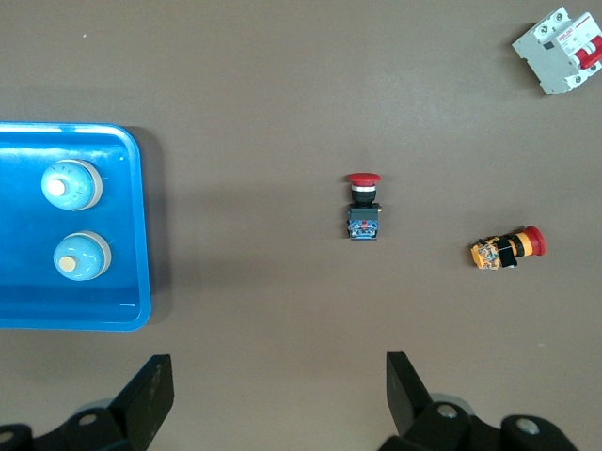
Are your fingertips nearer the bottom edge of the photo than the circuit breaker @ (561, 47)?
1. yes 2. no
1

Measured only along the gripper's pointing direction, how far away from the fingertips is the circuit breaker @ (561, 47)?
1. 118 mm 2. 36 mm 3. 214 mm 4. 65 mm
3

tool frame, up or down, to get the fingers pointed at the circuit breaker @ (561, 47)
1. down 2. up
2

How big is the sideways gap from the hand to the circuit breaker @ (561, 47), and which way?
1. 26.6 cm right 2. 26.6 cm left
1

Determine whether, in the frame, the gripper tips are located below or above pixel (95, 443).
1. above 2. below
1

